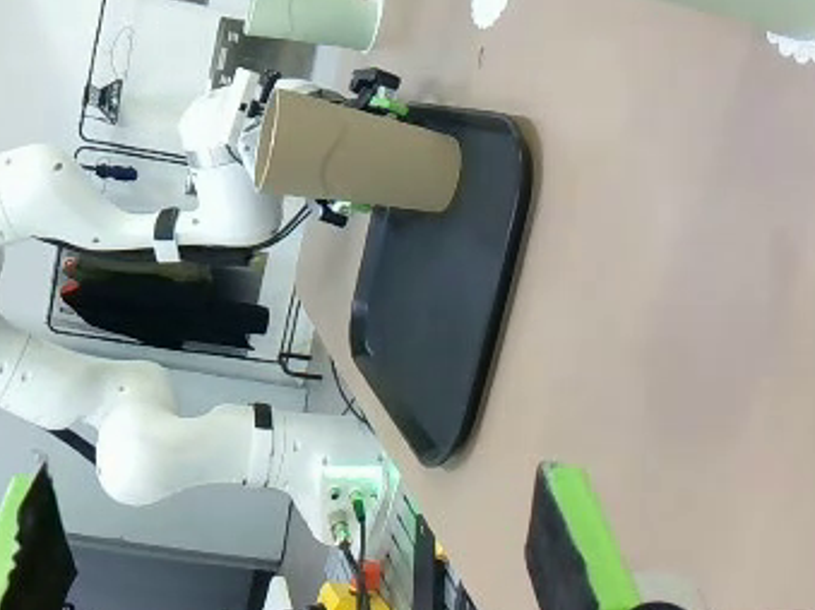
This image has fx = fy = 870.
What does the tan cup near <325, 150> measure lengthwise?
(A) 9.8 centimeters
(B) 3.6 centimeters
(C) 6.0 centimeters
(D) 16.2 centimeters
(D) 16.2 centimeters
how wide would u say the tan cup near <325, 150> is
(A) 7.0 centimeters
(B) 1.3 centimeters
(C) 2.3 centimeters
(D) 4.0 centimeters
(A) 7.0 centimeters
